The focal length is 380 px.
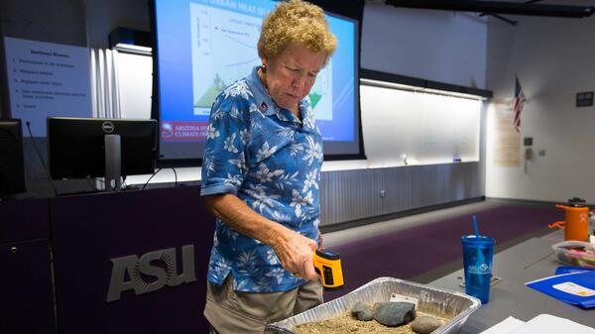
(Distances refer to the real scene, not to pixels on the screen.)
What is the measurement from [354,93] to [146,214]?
2844 millimetres

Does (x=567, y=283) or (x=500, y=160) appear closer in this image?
(x=567, y=283)

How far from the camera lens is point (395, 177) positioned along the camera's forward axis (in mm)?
4875

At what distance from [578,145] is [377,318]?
623cm

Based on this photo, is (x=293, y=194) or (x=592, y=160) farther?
(x=592, y=160)

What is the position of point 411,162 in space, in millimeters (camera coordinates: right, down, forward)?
(1565, -68, 5188)

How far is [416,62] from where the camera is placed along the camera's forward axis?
17.0 ft

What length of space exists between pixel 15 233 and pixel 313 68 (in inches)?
59.2

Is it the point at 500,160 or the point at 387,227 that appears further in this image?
the point at 500,160

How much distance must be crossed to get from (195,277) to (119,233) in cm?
47

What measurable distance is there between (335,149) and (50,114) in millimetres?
2570

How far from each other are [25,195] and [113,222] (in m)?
0.97

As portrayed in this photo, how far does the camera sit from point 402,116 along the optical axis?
16.5ft

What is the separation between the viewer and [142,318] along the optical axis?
183cm

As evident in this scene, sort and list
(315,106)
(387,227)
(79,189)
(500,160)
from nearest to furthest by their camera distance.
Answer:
1. (79,189)
2. (315,106)
3. (387,227)
4. (500,160)

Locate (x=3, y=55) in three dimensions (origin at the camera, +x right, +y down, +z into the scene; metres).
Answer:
(-1.87, -0.71, 2.39)

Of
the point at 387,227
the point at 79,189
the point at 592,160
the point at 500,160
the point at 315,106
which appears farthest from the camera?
the point at 500,160

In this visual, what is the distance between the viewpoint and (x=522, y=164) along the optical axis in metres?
6.16

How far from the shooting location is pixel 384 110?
480 centimetres

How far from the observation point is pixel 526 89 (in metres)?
6.03

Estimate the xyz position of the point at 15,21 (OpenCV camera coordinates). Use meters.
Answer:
(-1.80, -0.93, 2.40)

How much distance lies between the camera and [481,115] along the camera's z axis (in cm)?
644

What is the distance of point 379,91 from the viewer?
15.5 ft
